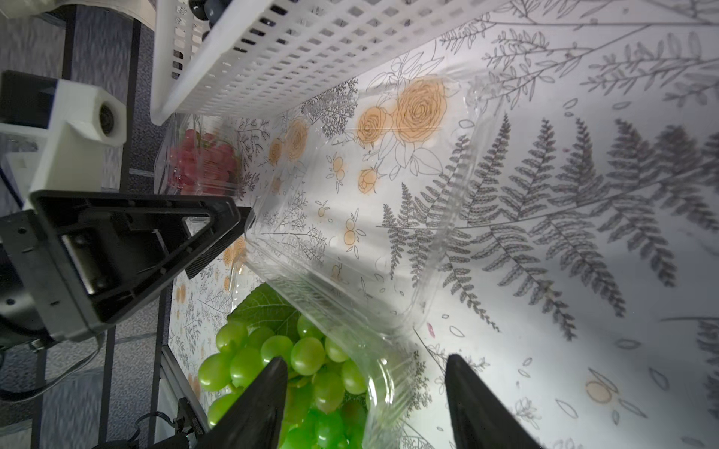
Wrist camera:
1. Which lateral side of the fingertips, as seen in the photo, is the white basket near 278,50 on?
Left
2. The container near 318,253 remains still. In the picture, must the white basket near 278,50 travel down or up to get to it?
Down
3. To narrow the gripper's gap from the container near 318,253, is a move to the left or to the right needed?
Left
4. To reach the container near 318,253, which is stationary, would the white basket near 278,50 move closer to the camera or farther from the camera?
Farther
